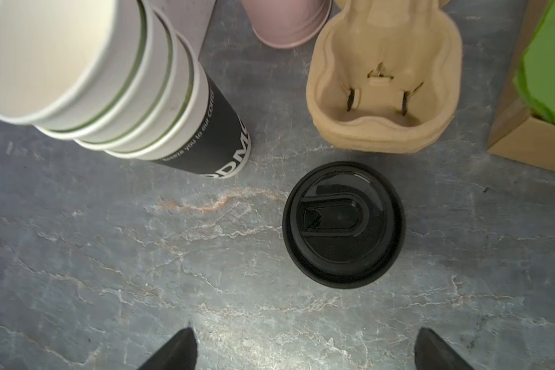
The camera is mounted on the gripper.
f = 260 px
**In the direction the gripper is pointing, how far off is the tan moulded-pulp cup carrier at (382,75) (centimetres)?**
19.1

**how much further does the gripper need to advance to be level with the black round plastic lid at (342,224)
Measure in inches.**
3.6

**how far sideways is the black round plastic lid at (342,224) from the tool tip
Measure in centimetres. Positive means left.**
-2.8

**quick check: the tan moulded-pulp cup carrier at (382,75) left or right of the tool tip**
right

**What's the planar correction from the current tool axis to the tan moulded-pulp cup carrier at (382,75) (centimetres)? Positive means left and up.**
-7.3, 7.5

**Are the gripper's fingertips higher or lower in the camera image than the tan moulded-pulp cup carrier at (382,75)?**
lower

